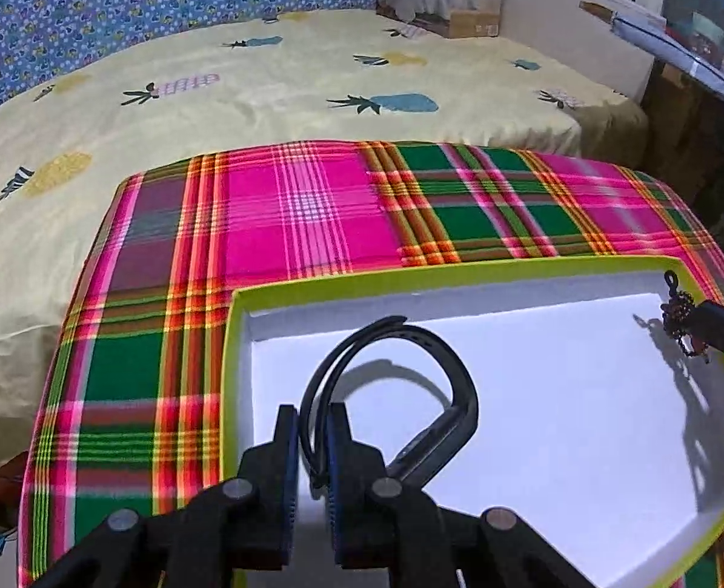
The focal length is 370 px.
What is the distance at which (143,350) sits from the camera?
14.6 cm

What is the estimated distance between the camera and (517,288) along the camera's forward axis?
0.170 metres

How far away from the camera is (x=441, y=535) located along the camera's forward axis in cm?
6.1

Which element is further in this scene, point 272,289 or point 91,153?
point 91,153

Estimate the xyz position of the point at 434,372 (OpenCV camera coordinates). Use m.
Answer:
(0.031, 0.033, 0.155)

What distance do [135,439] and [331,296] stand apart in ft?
0.327

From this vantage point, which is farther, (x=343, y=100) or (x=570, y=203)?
(x=343, y=100)

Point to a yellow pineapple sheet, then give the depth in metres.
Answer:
(254, 85), 0.568 metres

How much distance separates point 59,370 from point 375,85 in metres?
0.630

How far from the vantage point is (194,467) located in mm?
118

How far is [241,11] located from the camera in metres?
0.926

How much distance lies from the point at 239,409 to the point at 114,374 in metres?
0.070

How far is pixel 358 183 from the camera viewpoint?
0.239m

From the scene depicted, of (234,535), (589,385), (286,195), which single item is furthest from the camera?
(286,195)

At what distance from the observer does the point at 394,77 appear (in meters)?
0.624

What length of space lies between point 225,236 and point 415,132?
1.140 feet

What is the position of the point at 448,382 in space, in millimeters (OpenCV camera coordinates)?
(37, 37, 153)

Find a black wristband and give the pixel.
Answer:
(442, 388)

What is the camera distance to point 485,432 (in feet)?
0.456
